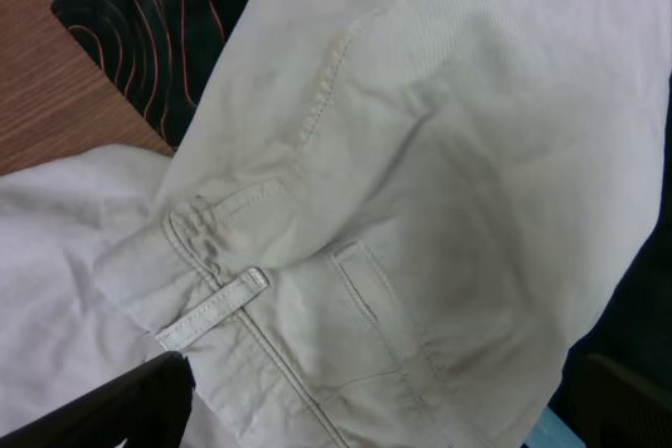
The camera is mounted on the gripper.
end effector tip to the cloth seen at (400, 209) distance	13 cm.
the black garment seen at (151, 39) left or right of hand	Left.
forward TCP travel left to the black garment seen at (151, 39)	22 cm.
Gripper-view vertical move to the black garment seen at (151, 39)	Up.
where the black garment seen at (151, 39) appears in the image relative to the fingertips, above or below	Above.
